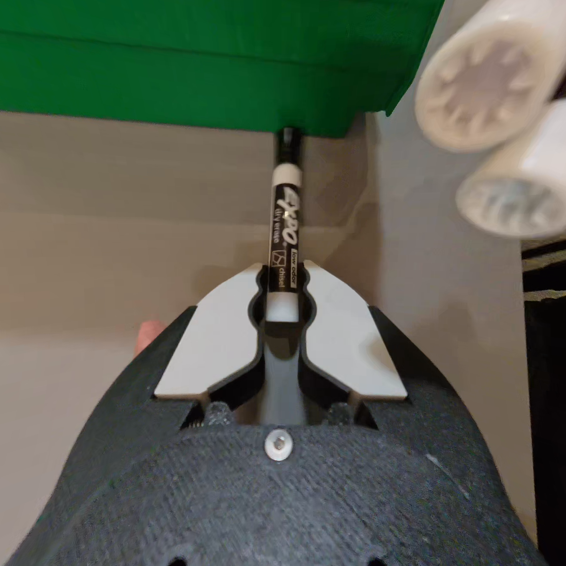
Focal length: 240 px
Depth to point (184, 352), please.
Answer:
7.5 centimeters.
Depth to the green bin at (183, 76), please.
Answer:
12.0 centimeters.
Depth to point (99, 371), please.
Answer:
13.2 centimeters.
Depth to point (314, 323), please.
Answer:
8.6 centimeters.
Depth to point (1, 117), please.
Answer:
14.8 centimeters.
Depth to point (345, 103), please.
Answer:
13.4 centimeters.
